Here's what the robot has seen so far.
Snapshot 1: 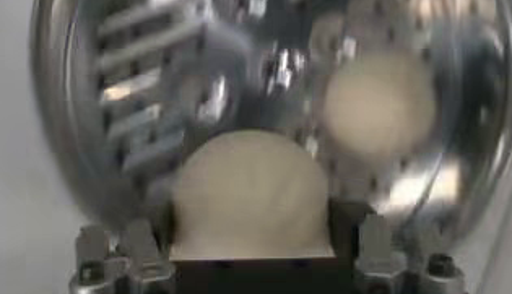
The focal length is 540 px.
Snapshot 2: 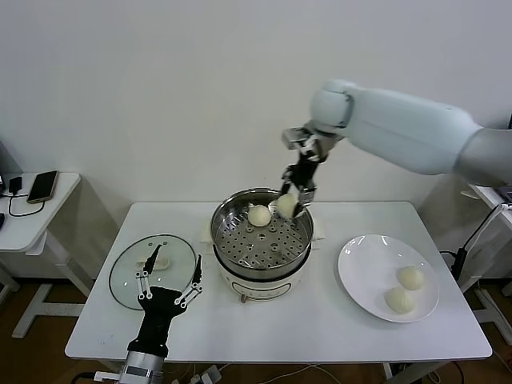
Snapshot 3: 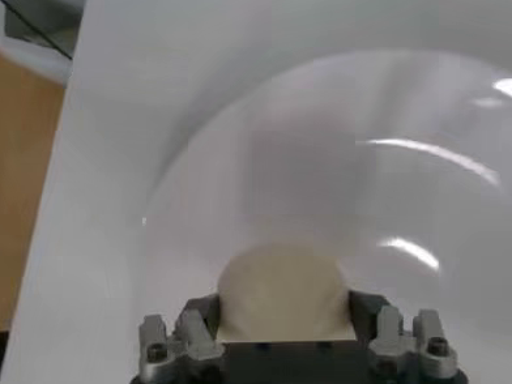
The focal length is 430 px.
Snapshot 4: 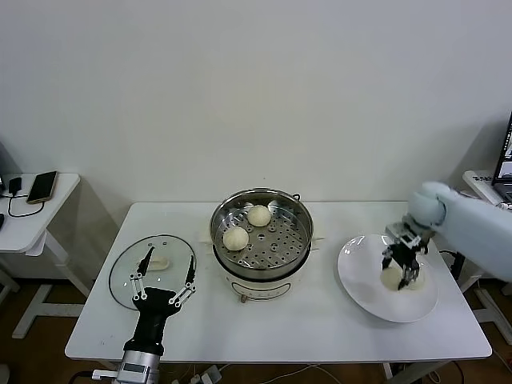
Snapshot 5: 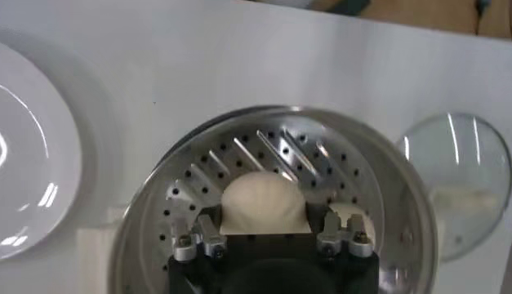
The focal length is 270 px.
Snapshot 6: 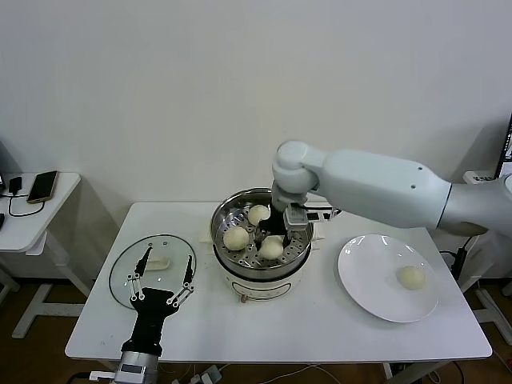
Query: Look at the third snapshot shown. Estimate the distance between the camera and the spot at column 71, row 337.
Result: Its depth is about 0.301 m.
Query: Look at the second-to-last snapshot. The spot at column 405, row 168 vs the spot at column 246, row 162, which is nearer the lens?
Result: the spot at column 405, row 168
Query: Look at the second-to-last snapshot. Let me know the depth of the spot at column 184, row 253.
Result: The depth is 0.145 m.
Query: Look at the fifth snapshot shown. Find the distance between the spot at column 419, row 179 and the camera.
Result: 0.248 m.
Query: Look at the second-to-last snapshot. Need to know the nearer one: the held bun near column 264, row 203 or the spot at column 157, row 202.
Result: It looks like the held bun near column 264, row 203 is nearer.
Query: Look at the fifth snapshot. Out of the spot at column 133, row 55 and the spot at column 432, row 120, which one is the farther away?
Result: The spot at column 432, row 120, it's more distant.
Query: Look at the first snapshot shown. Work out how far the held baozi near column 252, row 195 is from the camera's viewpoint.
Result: Looks like 0.230 m.
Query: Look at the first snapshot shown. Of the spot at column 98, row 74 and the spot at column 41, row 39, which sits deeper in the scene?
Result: The spot at column 98, row 74 is further away.
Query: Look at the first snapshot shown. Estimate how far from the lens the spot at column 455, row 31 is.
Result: Somewhere near 0.379 m.
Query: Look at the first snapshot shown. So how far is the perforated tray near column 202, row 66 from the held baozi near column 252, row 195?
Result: I get 0.167 m.
